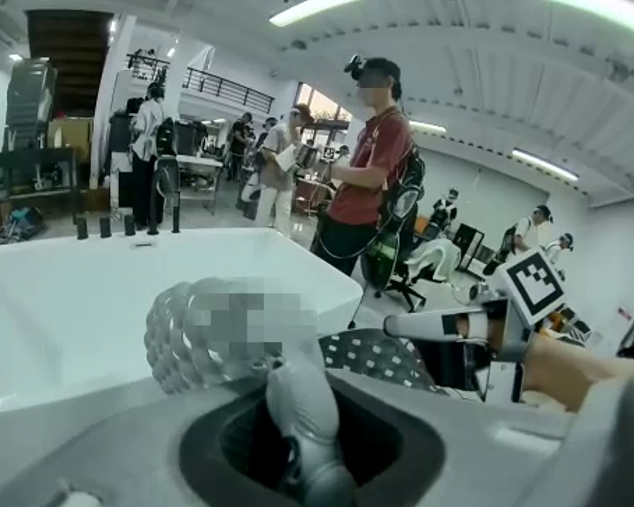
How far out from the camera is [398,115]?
0.831 m

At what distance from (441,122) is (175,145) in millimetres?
4027

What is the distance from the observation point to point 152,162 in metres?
1.572

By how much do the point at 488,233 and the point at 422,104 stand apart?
2984 mm

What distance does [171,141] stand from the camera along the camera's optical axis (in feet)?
5.077

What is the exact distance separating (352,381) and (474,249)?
207.38 inches

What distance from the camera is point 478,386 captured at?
0.174 m

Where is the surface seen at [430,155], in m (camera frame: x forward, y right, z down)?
(4.032, 2.400, -2.086)

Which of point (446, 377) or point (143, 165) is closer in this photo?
point (446, 377)

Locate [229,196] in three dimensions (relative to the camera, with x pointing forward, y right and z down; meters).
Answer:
(3.615, -1.570, -1.063)

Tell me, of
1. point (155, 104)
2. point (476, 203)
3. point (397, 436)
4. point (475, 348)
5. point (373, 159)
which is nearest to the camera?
point (397, 436)

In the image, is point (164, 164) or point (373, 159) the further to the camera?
point (164, 164)

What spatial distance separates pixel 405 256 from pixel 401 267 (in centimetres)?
12.1

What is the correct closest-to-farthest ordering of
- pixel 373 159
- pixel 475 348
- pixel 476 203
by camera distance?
pixel 475 348, pixel 373 159, pixel 476 203

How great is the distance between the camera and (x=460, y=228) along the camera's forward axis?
408.3 cm

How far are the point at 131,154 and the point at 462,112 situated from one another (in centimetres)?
423.5

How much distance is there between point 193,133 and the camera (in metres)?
2.335

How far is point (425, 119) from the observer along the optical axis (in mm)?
3321

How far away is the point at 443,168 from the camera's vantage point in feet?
13.094

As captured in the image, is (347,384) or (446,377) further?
(446,377)

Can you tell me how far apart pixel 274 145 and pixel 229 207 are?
4.954ft

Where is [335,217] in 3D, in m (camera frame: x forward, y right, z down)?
(1.020, 0.092, -0.177)

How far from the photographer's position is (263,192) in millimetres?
2093
